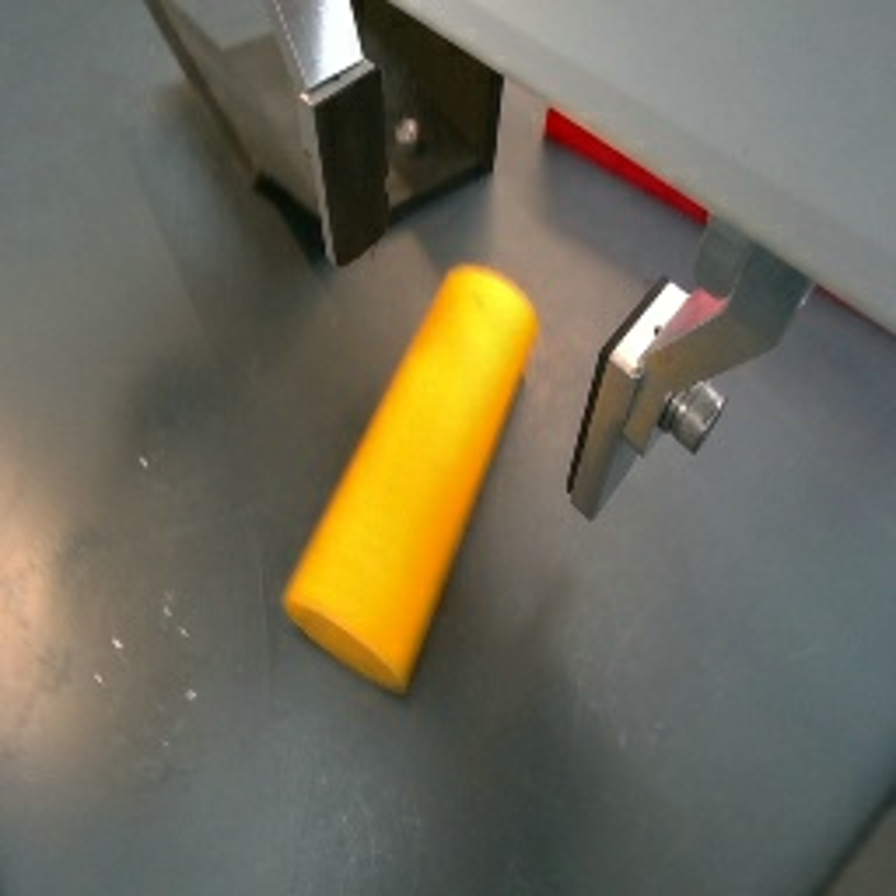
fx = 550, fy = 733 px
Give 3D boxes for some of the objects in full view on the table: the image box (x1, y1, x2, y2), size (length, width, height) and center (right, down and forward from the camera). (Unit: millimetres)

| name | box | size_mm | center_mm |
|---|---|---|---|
| yellow cylinder | [284, 266, 539, 693] | [99, 34, 23] | [-5, 2, 161] |

